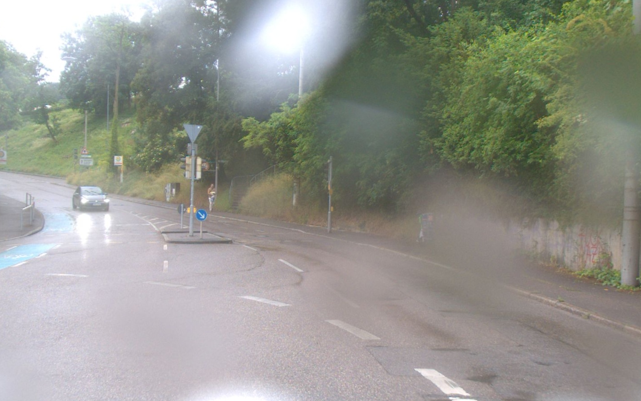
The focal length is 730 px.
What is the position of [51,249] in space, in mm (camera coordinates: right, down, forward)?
(-8922, 1555, 23871)

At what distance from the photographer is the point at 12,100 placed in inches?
1465

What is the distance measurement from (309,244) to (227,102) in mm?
25893

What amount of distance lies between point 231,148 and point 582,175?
41.8 metres

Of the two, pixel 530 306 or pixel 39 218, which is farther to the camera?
pixel 39 218

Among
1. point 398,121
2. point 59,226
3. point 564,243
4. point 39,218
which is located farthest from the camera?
point 39,218

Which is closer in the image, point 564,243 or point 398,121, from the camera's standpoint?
point 564,243

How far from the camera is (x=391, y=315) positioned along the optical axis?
10.8 metres

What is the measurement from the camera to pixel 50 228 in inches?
1307

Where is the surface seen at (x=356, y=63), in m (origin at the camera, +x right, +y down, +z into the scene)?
(1.57, -5.62, 31.47)

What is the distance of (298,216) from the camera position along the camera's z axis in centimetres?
3985

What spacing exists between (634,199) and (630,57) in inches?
115

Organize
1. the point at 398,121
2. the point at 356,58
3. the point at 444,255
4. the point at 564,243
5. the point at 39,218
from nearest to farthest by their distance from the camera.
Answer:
the point at 564,243
the point at 444,255
the point at 398,121
the point at 356,58
the point at 39,218

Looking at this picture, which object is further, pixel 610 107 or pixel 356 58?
pixel 356 58

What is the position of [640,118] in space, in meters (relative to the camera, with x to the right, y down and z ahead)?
(6.10, -1.48, 13.98)

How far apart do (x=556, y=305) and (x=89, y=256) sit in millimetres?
14137

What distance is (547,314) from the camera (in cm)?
1143

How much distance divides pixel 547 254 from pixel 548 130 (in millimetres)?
3080

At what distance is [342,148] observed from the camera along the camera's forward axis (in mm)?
32996

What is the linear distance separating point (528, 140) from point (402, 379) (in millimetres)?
12740

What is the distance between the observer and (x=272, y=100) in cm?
5156

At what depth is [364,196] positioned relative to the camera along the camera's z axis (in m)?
32.8

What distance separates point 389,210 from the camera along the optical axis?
32189 millimetres
